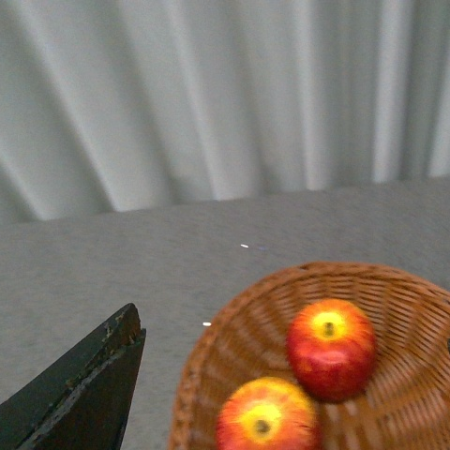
### The wicker basket at (412,407) is the destination. Which way should the apple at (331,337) be pushed: left or right?
right

### In this photo, which way must the wicker basket at (412,407) travel vertically to reach the apple: up or down?
up

